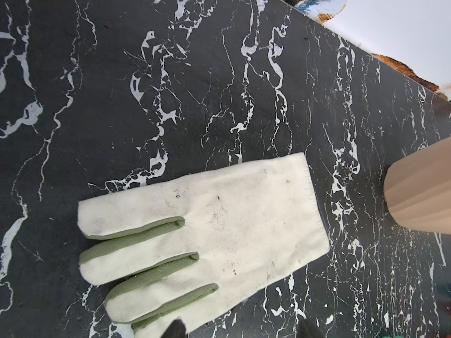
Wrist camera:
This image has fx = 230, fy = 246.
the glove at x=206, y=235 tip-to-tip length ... 257 millimeters.
